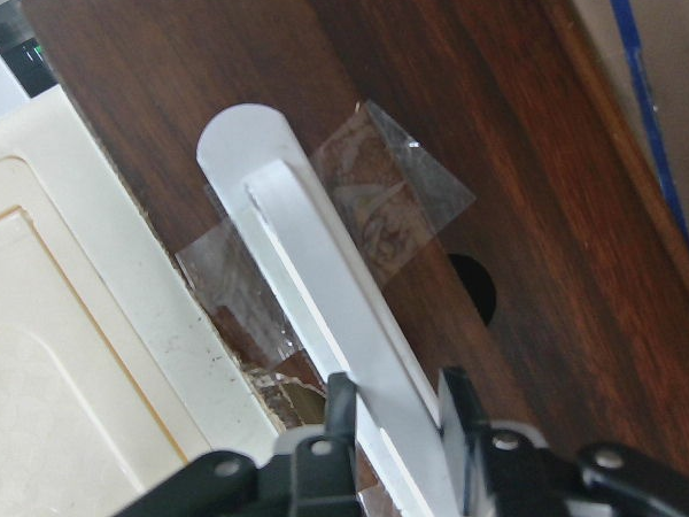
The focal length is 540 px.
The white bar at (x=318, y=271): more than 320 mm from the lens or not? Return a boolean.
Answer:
false
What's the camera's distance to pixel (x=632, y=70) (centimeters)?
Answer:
22.2 cm
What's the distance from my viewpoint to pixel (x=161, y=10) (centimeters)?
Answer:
18.4 cm
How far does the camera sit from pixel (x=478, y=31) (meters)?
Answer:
0.227 m
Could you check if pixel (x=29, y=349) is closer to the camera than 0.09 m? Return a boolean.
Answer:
false
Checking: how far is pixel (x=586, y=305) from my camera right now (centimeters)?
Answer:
23.7 cm
